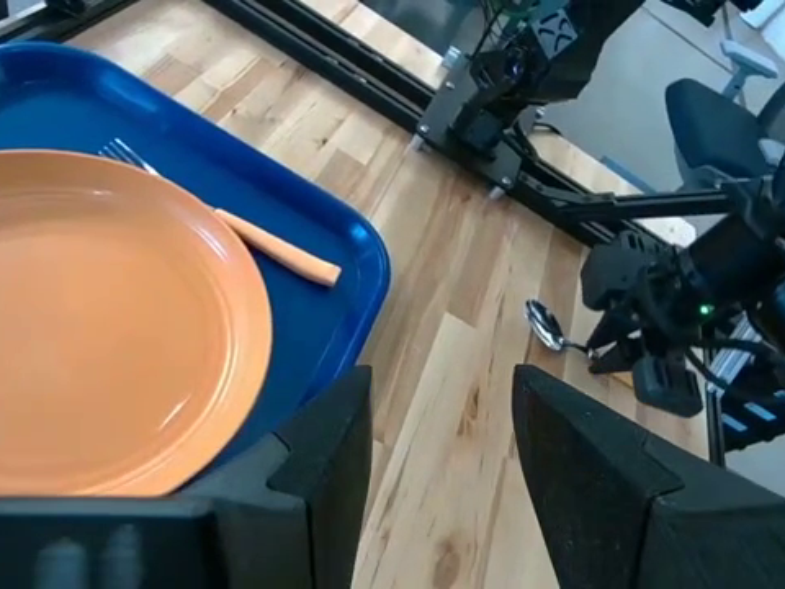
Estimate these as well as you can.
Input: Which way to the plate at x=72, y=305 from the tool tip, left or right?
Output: left
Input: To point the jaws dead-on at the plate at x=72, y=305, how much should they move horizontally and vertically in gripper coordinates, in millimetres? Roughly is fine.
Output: left by 227 millimetres and down by 65 millimetres
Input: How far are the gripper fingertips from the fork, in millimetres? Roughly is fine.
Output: about 337 millimetres
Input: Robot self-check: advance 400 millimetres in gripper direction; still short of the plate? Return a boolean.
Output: false
